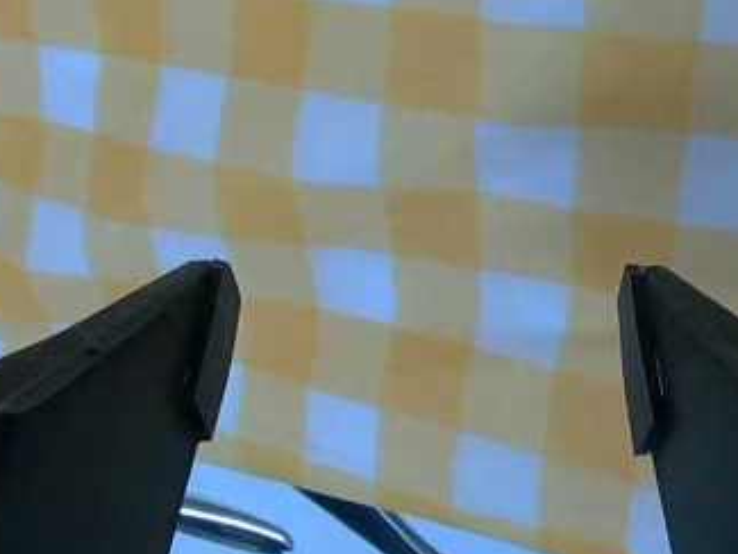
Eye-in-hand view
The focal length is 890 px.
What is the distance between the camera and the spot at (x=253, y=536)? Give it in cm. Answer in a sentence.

The distance from the camera to the spot at (x=253, y=536) is 36.2 centimetres.

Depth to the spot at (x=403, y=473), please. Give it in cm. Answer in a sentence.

The z-distance from the camera to the spot at (x=403, y=473) is 28.3 centimetres.

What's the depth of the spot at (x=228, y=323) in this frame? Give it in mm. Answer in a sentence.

In this image, the depth of the spot at (x=228, y=323) is roughly 165 millimetres.

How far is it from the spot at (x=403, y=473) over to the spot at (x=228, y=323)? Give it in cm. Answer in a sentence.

The direct distance between the spot at (x=403, y=473) and the spot at (x=228, y=323) works out to 13.3 centimetres.

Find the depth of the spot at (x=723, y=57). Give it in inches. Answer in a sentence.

Along the camera's viewing axis, the spot at (x=723, y=57) is 7.7 inches out.

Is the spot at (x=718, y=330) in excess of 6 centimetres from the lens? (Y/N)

Y.

